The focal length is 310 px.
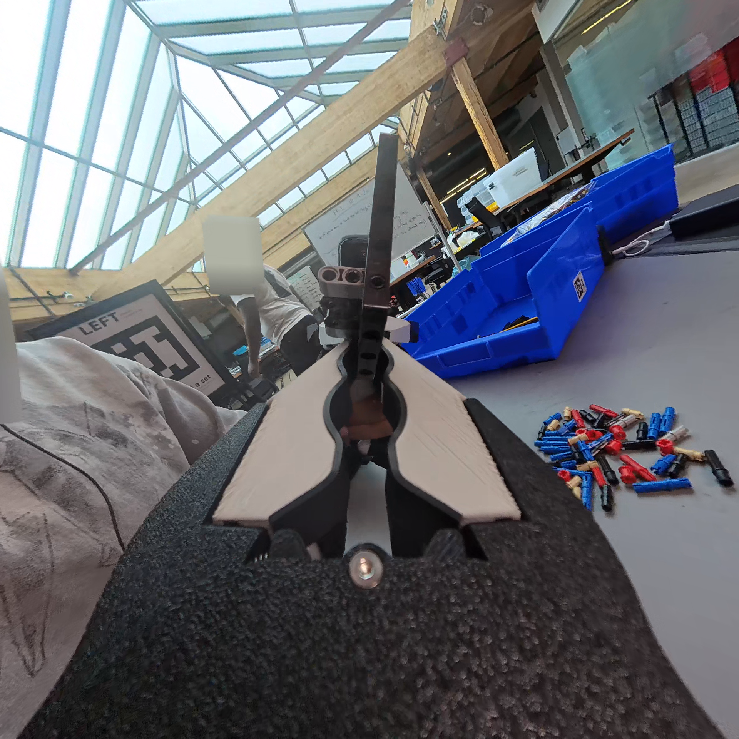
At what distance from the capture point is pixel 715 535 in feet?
0.46

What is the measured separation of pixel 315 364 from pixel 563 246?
38.0 centimetres

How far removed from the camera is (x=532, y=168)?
3.87m

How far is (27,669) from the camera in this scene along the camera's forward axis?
0.517ft

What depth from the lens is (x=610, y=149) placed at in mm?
2604

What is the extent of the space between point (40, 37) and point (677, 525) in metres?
7.28

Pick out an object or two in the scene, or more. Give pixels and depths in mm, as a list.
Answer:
- grey connector [341, 278]: 110 mm

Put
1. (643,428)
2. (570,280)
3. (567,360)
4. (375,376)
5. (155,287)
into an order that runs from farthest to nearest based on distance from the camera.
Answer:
(155,287)
(570,280)
(567,360)
(643,428)
(375,376)

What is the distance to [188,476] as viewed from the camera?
0.236ft

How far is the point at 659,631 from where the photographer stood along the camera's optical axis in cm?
12.4

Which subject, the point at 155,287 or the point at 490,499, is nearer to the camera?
the point at 490,499

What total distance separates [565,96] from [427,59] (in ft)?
7.53

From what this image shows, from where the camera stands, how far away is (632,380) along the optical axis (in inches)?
9.82

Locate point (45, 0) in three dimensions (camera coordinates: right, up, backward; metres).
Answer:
(-4.041, 4.603, -3.873)

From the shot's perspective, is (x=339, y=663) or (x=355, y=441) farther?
(x=355, y=441)

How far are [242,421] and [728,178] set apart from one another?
13.829 ft

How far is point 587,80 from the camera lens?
4.44 metres

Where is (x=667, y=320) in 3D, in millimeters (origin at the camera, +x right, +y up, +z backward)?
(278, 45, -289)
